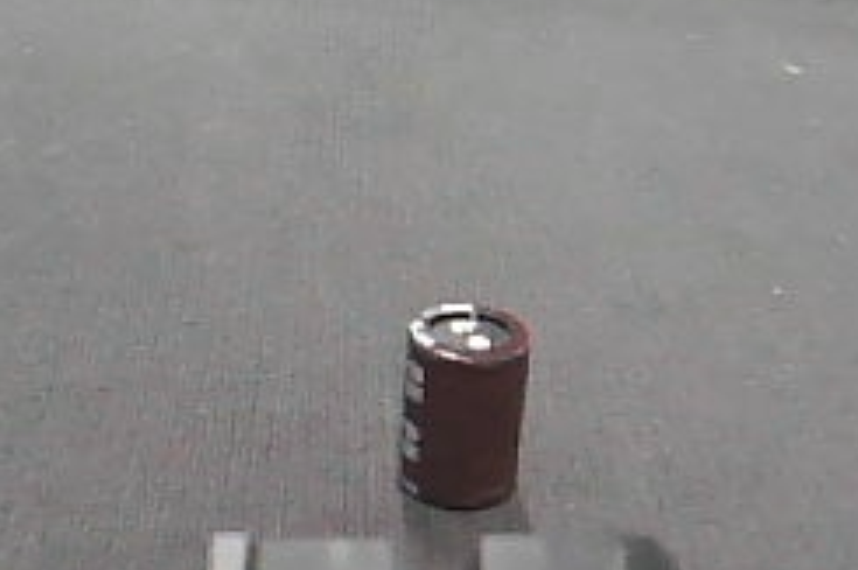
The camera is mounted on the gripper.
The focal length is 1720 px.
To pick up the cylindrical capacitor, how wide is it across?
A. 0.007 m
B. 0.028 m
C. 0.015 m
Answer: B.
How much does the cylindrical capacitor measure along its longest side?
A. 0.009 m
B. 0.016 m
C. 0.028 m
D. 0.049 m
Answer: D.
